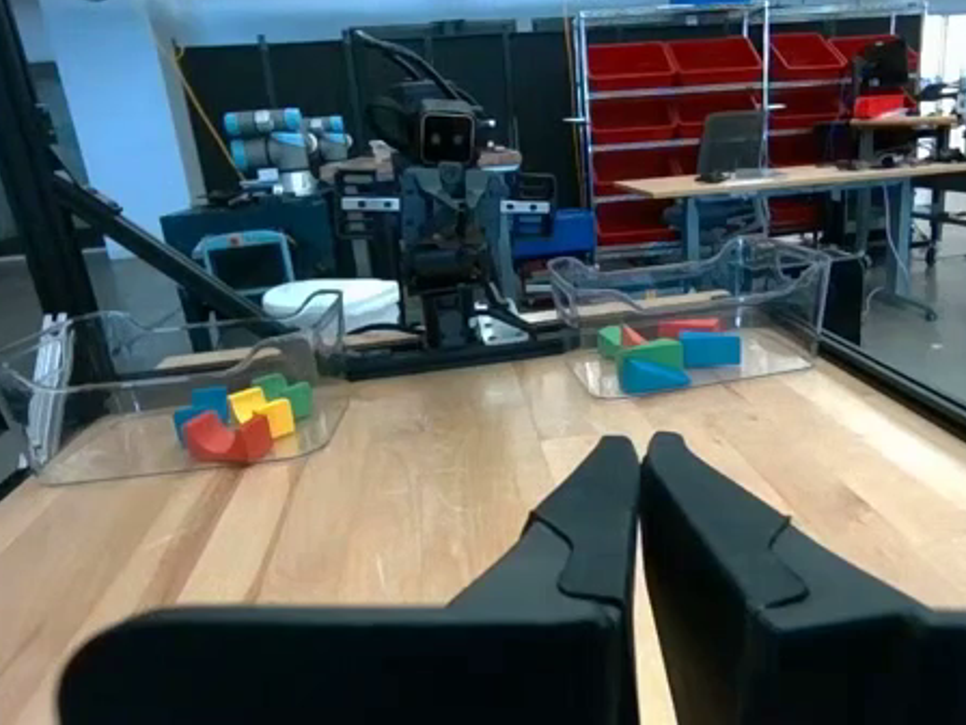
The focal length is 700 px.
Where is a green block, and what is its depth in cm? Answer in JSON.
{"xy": [660, 350], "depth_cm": 66.9}
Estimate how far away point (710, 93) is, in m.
4.043
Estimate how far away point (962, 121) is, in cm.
338.5
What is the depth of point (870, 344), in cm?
314.6
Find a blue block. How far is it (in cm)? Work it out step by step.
Position in the image: (712, 348)
Edge pixels: (684, 350), (740, 350)
Size in the image = 740 − 684 = 56 px
Real size ≈ 5.5 cm
Distance = focal length × real size ÷ size in the image = 700 × 5.5 ÷ 56 = 68.8 cm
